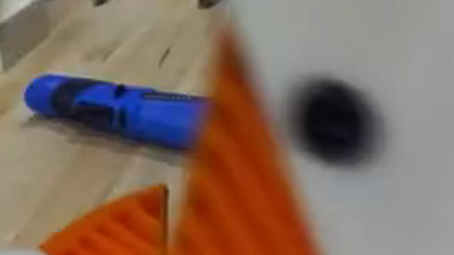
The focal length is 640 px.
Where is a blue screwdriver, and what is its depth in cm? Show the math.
Position in the image: (123, 112)
Edge pixels: (110, 133), (117, 83)
Size in the image = sqrt((117 - 110)^2 + (133 - 83)^2) = 50 px
Physical size: about 4.3 cm
Distance from the camera = focal length * physical size / size in the image = 640 * 4.3 / 50 = 55.0 cm
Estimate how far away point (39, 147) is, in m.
0.54
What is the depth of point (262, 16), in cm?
8.0
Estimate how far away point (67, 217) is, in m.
0.46
